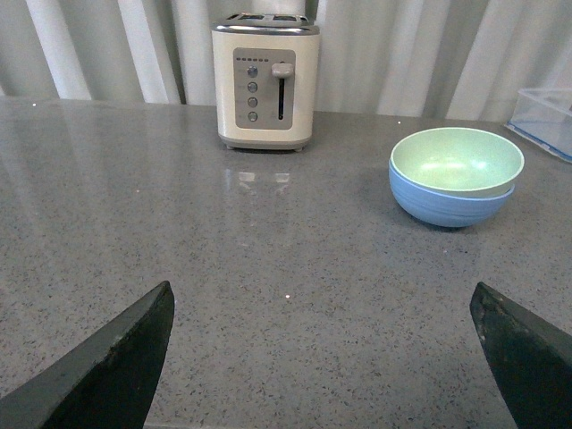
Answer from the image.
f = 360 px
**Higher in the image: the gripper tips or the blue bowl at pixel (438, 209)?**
The blue bowl at pixel (438, 209)

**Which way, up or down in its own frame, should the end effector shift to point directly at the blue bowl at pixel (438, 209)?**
Down

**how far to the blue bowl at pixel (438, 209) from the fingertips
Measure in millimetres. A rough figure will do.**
317 mm

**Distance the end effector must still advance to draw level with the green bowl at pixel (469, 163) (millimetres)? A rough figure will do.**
349 mm

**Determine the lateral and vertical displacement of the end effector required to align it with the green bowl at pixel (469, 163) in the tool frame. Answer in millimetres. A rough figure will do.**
Right 226 mm; down 94 mm

